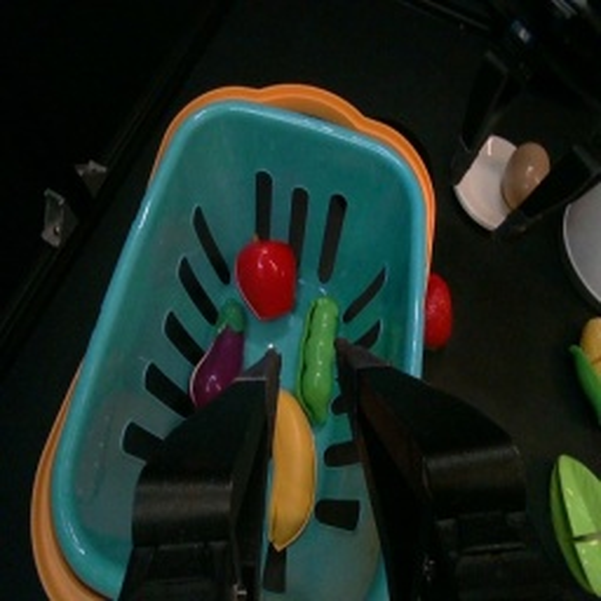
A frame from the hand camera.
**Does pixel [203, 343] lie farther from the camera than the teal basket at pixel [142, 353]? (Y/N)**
Y.

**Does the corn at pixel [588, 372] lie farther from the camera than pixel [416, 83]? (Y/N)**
N.

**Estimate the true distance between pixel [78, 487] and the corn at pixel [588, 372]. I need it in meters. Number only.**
0.397

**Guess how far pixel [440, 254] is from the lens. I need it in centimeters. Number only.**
38.8

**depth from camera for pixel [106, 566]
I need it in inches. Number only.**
7.1

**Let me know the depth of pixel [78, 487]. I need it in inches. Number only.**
7.7

